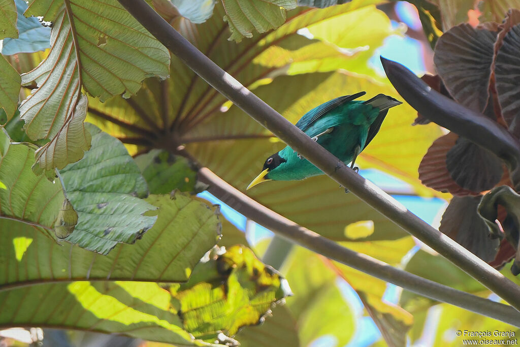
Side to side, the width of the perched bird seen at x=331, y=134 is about 5.9 centimeters.
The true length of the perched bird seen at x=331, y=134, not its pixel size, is 13.7 centimeters.
